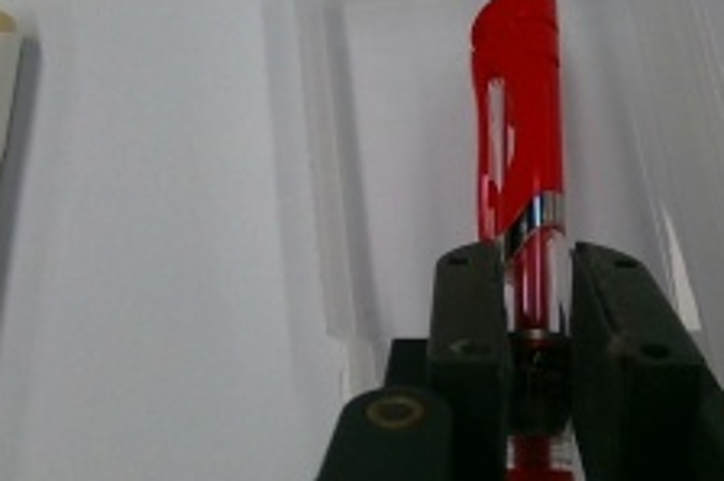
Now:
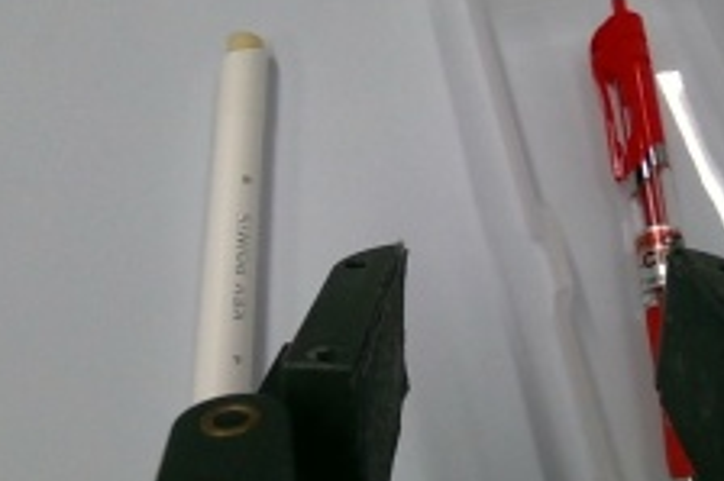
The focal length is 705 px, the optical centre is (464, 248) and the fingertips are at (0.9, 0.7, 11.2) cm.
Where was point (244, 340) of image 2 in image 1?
out of view
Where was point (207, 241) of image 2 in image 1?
out of view
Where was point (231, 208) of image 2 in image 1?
out of view
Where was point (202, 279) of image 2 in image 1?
out of view
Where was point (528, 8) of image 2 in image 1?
out of view
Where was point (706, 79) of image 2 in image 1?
[618, 110]
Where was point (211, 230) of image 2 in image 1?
out of view
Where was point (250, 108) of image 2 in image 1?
out of view
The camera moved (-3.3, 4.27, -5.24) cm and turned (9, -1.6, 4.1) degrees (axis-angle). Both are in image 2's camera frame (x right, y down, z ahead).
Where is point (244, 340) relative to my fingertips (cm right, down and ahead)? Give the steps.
In image 1: out of view, so can't triangulate
Depth ≈ 16.6 cm
Right of the camera = (x - centre x) * depth / focal length = (244 - 464) * 16.6 / 705 = -5.2 cm
Down from the camera = (y - centre y) * depth / focal length = (340 - 248) * 16.6 / 705 = 2.2 cm
Offset = (right, down, depth) - fingertips = (-5.2, 2.2, 16.6) - (0.9, 0.7, 11.2) = (-6.1, 1.5, 5.4) cm
Between the fingers? no
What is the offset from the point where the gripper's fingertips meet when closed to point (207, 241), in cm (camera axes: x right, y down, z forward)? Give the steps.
In image 1: out of view, so can't triangulate
Depth ≈ 17.6 cm
Right of the camera = (x - centre x) * depth / focal length = (207 - 464) * 17.6 / 705 = -6.4 cm
Down from the camera = (y - centre y) * depth / focal length = (241 - 248) * 17.6 / 705 = -0.2 cm
Offset = (right, down, depth) - fingertips = (-6.4, -0.2, 17.6) - (0.9, 0.7, 11.2) = (-7.3, -0.9, 6.4) cm
Between the fingers? no
